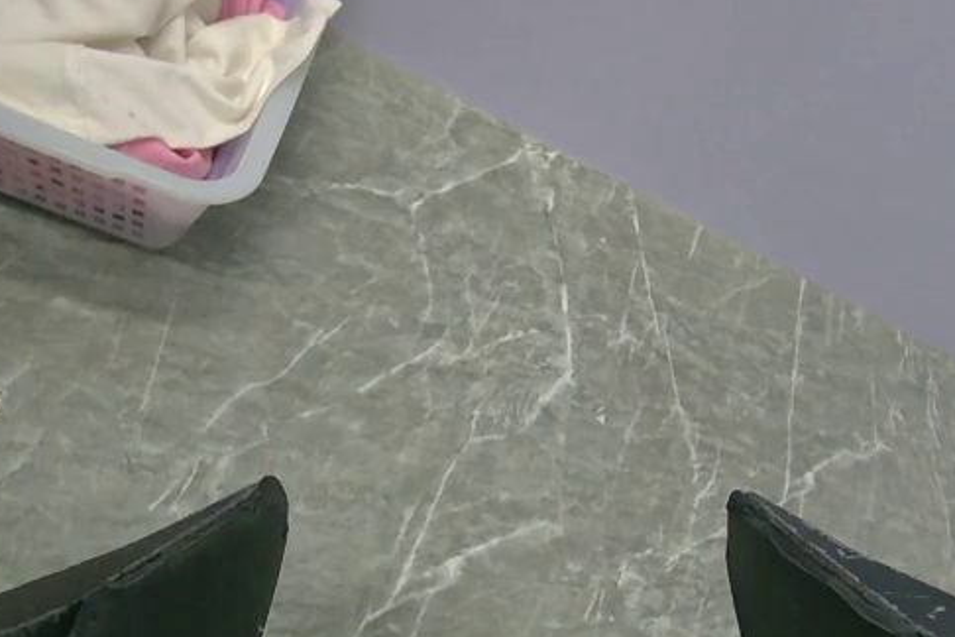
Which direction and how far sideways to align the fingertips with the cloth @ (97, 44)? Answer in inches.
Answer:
Left: 8.9 inches
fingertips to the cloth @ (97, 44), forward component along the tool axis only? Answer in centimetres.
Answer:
31.5 centimetres
